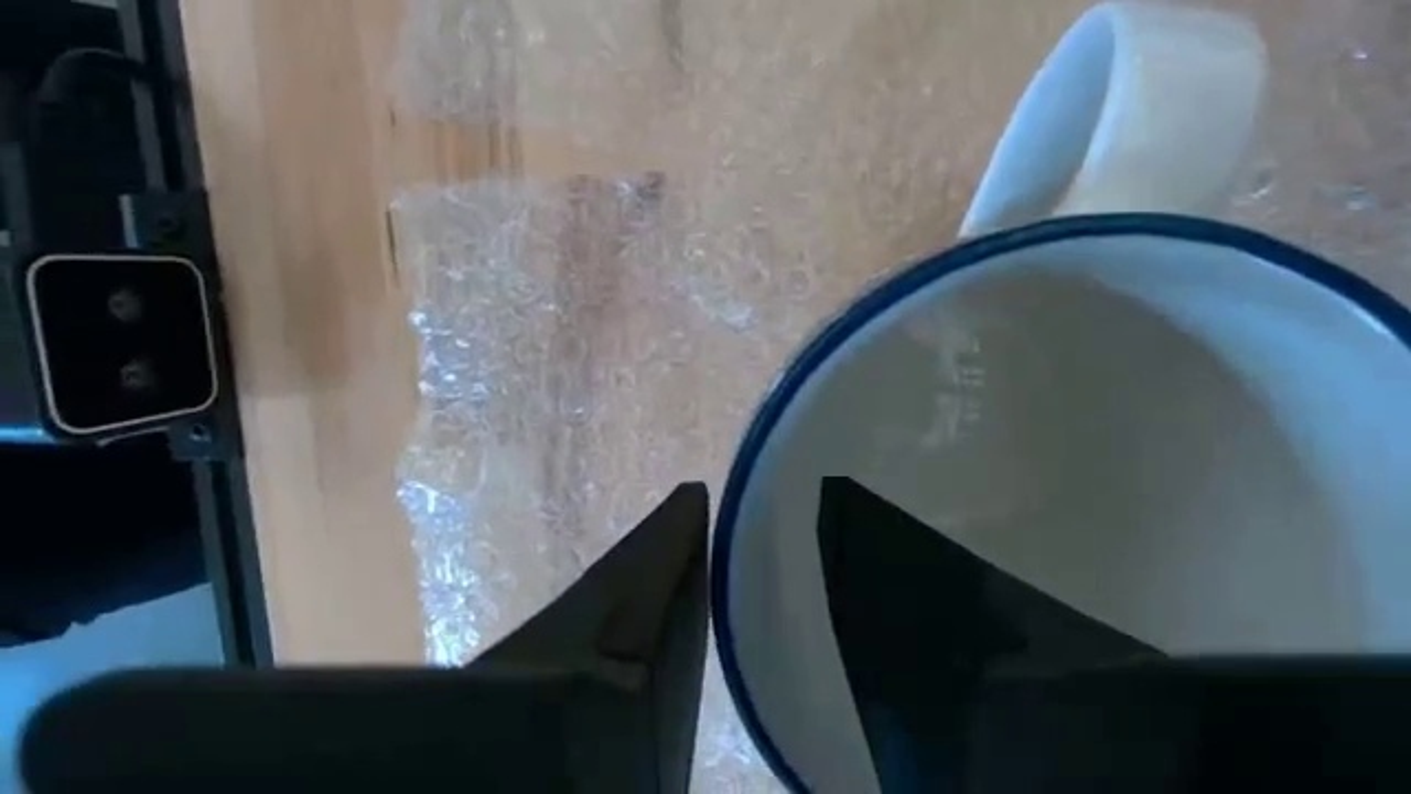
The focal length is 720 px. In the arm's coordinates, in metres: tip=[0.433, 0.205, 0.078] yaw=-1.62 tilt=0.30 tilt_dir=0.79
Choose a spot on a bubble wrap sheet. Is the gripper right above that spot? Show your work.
Bubble wrap sheet: pixel (790, 120)
Going straight down, the gripper lands at: (812, 422)
Error right in the picture ≈ -0.008 m
Error up in the picture ≈ 0.075 m
Picture right, in the arm's axes = (cos(yaw), sin(yaw)) = (cos(-1.62), sin(-1.62)) = (-0.049, -0.999)
Picture up, in the arm's axes = (-sin(yaw), cos(yaw)) = (0.999, -0.049)
Move = error right × picture right + error up × picture up = -0.008 × (-0.049, -0.999) + 0.075 × (0.999, -0.049) = (0.075, 0.004) m
Goal = tip + move = (0.433, 0.205) + (0.075, 0.004) = (0.508, 0.209) m
Length of the move = √(0.075² + 0.004²) = 0.075 m
Lined up (within 0.02 m)? 0.075 ≥ 0.02, so no
